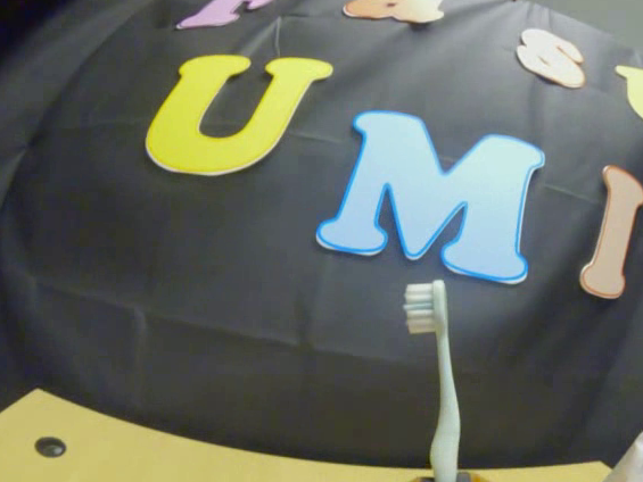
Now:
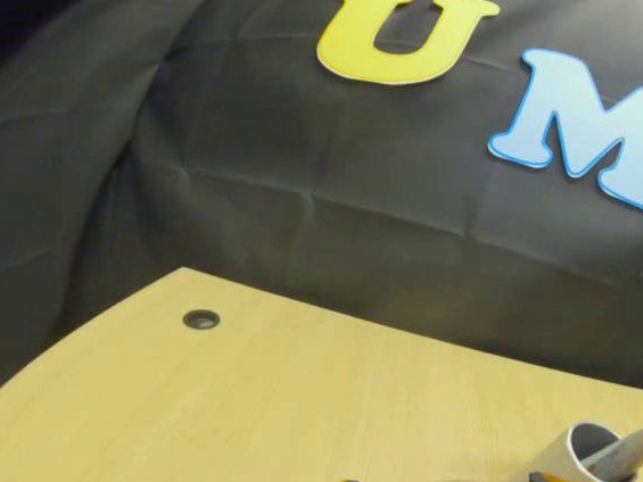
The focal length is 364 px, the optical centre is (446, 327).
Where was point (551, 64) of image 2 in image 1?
[384, 127]
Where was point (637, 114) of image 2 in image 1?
[481, 170]
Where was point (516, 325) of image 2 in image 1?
[377, 431]
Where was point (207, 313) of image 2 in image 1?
[56, 439]
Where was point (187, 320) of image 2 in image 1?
[37, 447]
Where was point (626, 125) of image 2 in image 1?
[468, 186]
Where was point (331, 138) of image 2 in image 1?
[157, 242]
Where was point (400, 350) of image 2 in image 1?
[245, 478]
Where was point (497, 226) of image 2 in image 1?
[334, 326]
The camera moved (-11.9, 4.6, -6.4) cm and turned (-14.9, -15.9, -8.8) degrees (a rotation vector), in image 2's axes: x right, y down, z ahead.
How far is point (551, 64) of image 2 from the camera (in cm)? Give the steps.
Same point in image 1: (384, 127)
Lens distortion: too large to triangulate
Depth ≈ 58.0 cm
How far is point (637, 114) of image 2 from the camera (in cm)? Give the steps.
Same point in image 1: (481, 170)
Lens distortion: too large to triangulate
Depth ≈ 62.9 cm
